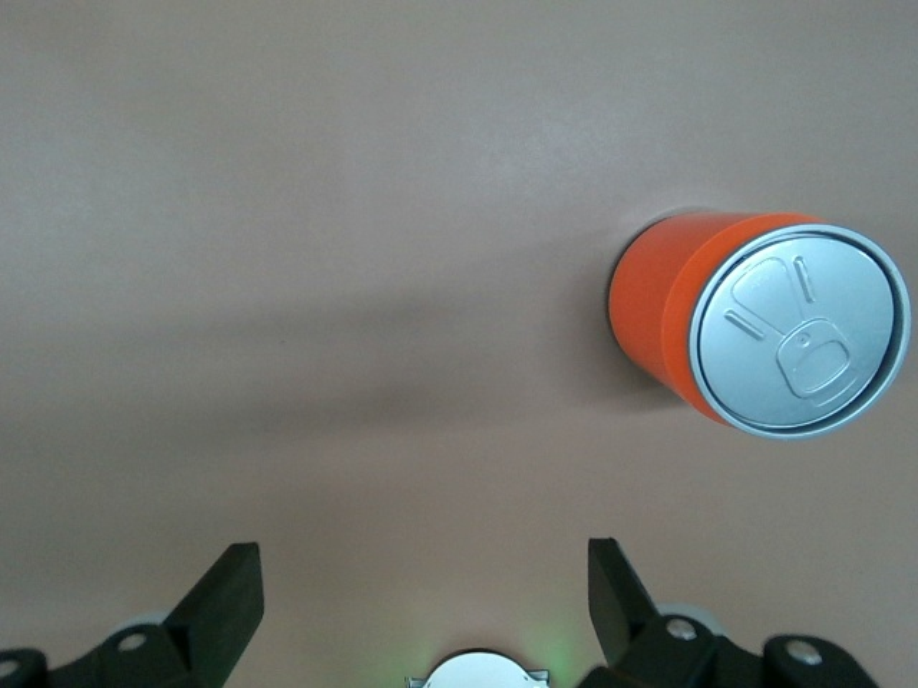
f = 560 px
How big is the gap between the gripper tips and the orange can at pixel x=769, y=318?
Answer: roughly 0.342 metres
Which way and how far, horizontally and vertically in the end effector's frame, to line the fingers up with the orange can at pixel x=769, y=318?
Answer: right 0.236 metres, up 0.052 metres
